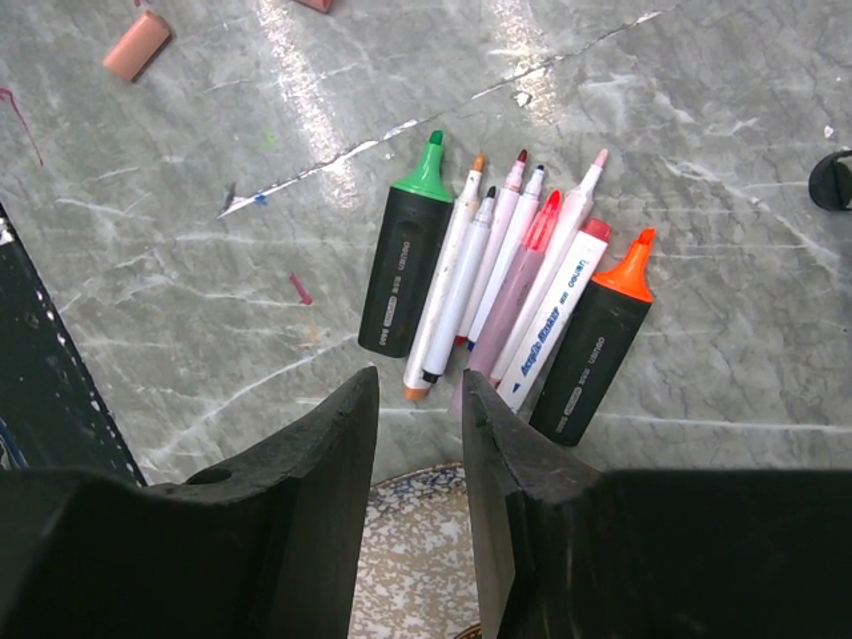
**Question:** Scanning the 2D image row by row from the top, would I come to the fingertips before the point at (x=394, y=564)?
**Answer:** yes

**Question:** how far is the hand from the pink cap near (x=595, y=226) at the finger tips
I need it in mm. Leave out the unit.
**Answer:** 110

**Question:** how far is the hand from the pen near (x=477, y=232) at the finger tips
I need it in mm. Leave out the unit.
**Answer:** 89

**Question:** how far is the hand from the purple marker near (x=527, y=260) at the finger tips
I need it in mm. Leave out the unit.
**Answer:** 89

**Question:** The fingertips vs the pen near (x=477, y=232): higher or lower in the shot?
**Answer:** lower

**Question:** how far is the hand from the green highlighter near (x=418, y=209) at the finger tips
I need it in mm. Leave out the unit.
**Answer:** 91

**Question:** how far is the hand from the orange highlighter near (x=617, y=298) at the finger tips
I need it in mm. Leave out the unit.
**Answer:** 104

